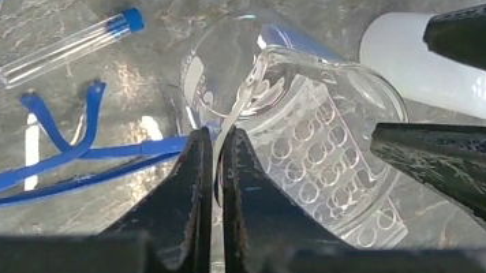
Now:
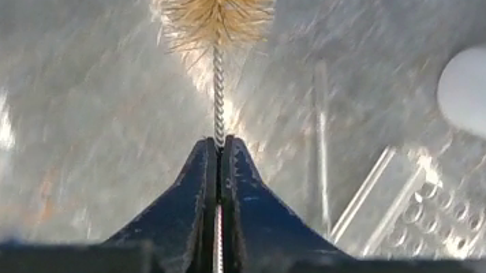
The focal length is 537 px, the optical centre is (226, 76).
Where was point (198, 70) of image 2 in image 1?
out of view
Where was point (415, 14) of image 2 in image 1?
out of view
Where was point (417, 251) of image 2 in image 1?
on the gripper
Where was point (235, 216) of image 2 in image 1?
on the gripper
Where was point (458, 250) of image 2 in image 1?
on the gripper
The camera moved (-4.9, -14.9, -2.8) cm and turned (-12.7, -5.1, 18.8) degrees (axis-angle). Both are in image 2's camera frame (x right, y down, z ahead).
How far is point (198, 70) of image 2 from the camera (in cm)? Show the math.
Match in image 1: out of view, so can't triangulate
Estimated depth: about 30.7 cm
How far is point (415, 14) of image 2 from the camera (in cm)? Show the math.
Match in image 1: out of view, so can't triangulate
Estimated depth: about 35.6 cm
